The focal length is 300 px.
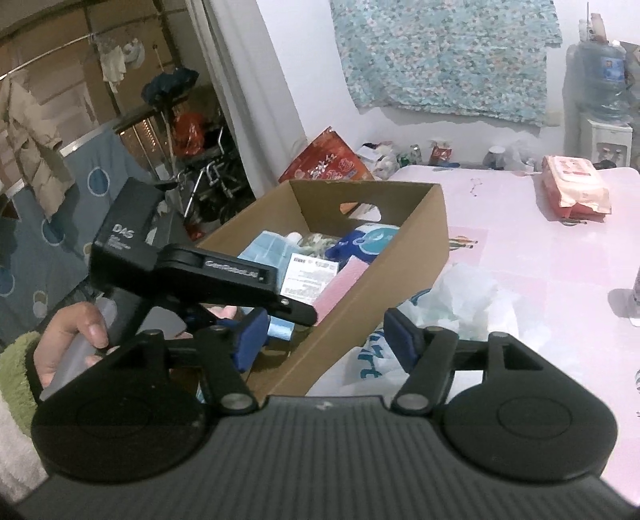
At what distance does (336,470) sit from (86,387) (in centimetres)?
6.2

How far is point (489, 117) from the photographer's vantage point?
126.8 centimetres

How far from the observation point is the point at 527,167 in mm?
1287

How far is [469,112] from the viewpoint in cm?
131.1

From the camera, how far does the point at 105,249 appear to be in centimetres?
17.8

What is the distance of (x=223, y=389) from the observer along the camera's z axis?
0.06m

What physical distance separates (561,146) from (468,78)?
0.61 metres

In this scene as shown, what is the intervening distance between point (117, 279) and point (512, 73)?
1679 millimetres

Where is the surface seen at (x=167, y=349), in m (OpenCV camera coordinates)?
(-0.048, 0.027, 0.079)

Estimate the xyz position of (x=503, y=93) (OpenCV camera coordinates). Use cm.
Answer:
(89.5, -84.3, 114.4)

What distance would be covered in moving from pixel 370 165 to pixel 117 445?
6.285 ft

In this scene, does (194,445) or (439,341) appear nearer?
(194,445)

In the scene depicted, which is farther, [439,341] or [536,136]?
[536,136]

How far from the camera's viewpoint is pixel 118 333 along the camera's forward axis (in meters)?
0.19

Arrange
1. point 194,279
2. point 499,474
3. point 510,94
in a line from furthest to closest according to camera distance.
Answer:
point 510,94 > point 194,279 > point 499,474

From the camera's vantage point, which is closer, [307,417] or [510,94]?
[307,417]

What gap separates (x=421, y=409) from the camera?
58 millimetres

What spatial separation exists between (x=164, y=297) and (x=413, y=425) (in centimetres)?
21.8

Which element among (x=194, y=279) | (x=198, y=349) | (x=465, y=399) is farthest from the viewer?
(x=194, y=279)

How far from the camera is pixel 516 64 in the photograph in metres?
1.01

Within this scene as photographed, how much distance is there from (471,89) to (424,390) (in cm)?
164.8

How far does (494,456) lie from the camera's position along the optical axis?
41 millimetres

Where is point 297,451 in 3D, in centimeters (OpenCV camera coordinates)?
(-0.5, 3.5, 4.7)
